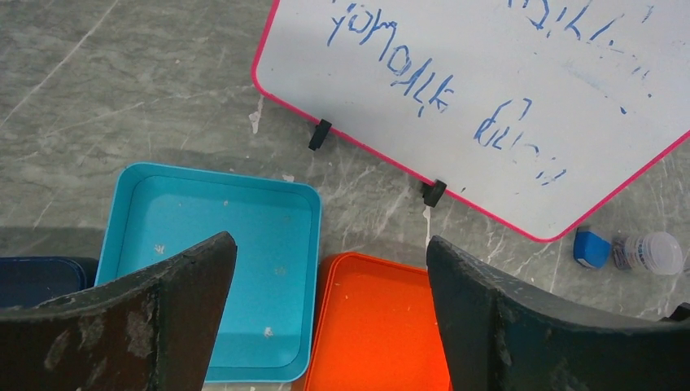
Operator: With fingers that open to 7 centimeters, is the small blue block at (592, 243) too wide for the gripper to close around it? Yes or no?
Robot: No
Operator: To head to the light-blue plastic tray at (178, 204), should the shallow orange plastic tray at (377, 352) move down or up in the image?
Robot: up
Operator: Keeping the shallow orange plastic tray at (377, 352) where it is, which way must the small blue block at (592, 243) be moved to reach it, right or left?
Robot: left
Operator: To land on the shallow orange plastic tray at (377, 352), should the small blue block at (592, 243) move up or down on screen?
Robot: down
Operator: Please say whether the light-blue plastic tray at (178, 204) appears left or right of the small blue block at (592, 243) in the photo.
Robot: left
